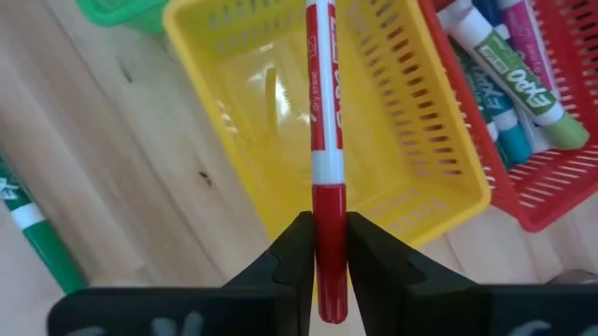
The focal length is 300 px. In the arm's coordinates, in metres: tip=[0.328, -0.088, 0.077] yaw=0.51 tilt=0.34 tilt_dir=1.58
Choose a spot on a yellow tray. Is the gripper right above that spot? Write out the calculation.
Yellow tray: at (418, 189)
Spot straight below the gripper: (328, 220)
Error right in the picture: about 0.081 m
Error up in the picture: about -0.001 m
Picture right, in the arm's axes = (cos(yaw), sin(yaw)) = (cos(0.51), sin(0.51)) = (0.873, 0.488)
Picture up, in the arm's axes = (-sin(yaw), cos(yaw)) = (-0.488, 0.873)
Move = error right * picture right + error up * picture up = 0.081 * (0.873, 0.488) + (-0.001) * (-0.488, 0.873) = (0.071, 0.039) m
Goal = tip + move = (0.328, -0.088) + (0.071, 0.039) = (0.399, -0.049) m
Length of the move = sqrt(0.071^2 + 0.039^2) = 0.081 m
Lined up (within 0.02 m)? 0.081 >= 0.02, so no
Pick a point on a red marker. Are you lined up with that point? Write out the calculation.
Red marker: at (327, 164)
Spot straight below the gripper: (328, 220)
Error right in the picture: about -0.004 m
Error up in the picture: about 0.020 m
Picture right, in the arm's axes = (cos(yaw), sin(yaw)) = (cos(0.51), sin(0.51)) = (0.873, 0.488)
Picture up, in the arm's axes = (-sin(yaw), cos(yaw)) = (-0.488, 0.873)
Move = error right * picture right + error up * picture up = -0.004 * (0.873, 0.488) + 0.020 * (-0.488, 0.873) = (-0.013, 0.016) m
Goal = tip + move = (0.328, -0.088) + (-0.013, 0.016) = (0.315, -0.072) m
Length of the move = sqrt((-0.013)^2 + 0.016^2) = 0.021 m
Lined up (within 0.02 m)? 0.021 >= 0.02, so no
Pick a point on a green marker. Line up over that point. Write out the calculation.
Green marker: at (35, 228)
Spot straight below the gripper: (328, 220)
Error right in the picture: about -0.144 m
Error up in the picture: about -0.017 m
Picture right, in the arm's axes = (cos(yaw), sin(yaw)) = (cos(0.51), sin(0.51)) = (0.873, 0.488)
Picture up, in the arm's axes = (-sin(yaw), cos(yaw)) = (-0.488, 0.873)
Move = error right * picture right + error up * picture up = -0.144 * (0.873, 0.488) + (-0.017) * (-0.488, 0.873) = (-0.117, -0.085) m
Goal = tip + move = (0.328, -0.088) + (-0.117, -0.085) = (0.211, -0.173) m
Length of the move = sqrt((-0.117)^2 + (-0.085)^2) = 0.145 m
Lined up already (within 0.02 m)? 0.145 >= 0.02, so no
